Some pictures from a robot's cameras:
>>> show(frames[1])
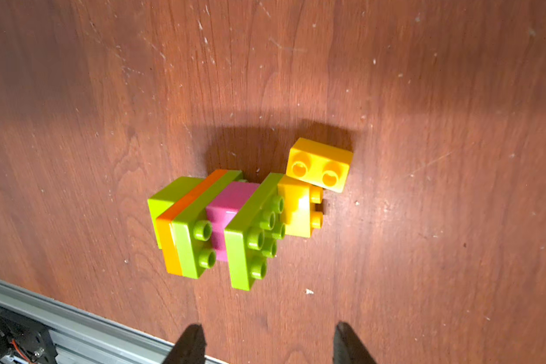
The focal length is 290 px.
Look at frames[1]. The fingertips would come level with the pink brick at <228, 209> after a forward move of 67 mm.
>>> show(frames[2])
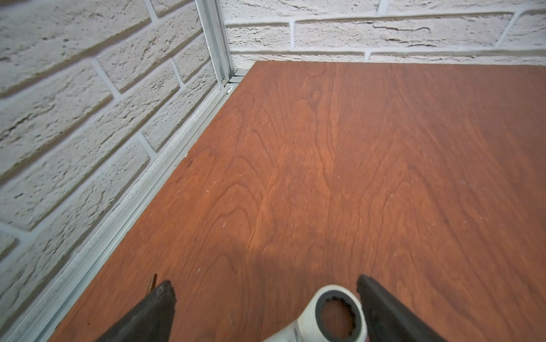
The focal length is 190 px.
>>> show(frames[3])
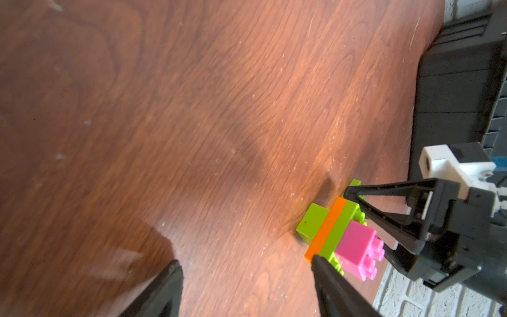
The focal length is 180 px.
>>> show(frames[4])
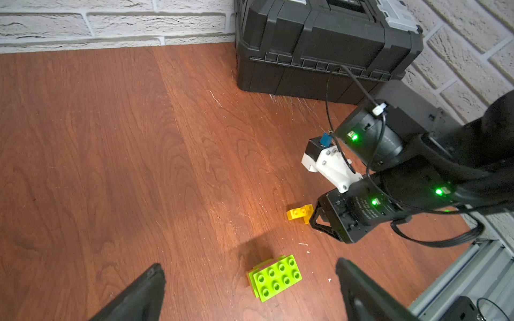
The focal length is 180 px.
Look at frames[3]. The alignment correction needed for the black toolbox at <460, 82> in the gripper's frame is 347 mm right and 68 mm up.
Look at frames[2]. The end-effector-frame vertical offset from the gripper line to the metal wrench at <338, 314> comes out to 54 mm down.
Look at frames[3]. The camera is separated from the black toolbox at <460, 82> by 291 mm.
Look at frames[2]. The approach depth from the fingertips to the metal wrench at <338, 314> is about 17 mm.
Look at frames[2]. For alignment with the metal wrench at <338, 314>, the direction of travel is right.
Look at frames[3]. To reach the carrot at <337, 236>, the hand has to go right.
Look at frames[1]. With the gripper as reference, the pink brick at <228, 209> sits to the left.
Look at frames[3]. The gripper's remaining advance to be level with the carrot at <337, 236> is 49 mm.
